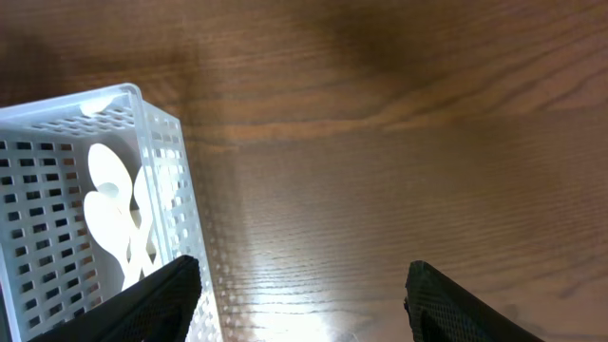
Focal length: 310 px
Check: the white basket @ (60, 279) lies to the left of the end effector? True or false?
True
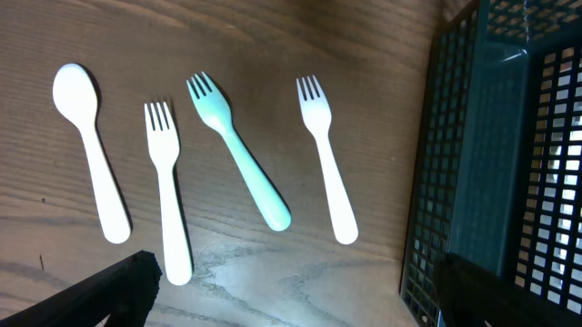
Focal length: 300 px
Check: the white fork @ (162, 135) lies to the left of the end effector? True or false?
True
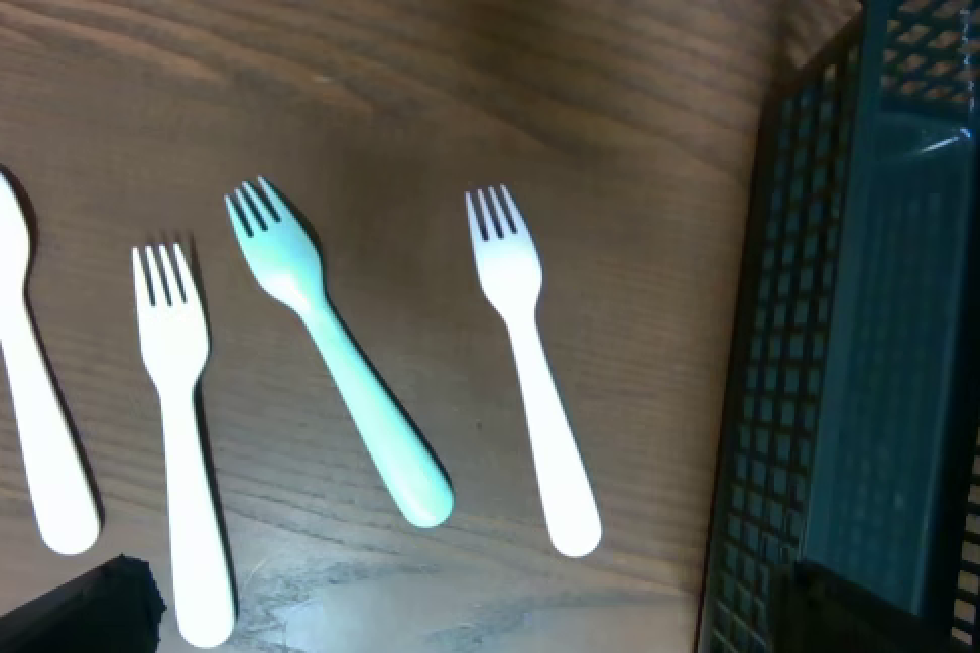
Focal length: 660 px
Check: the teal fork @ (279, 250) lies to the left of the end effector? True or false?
True
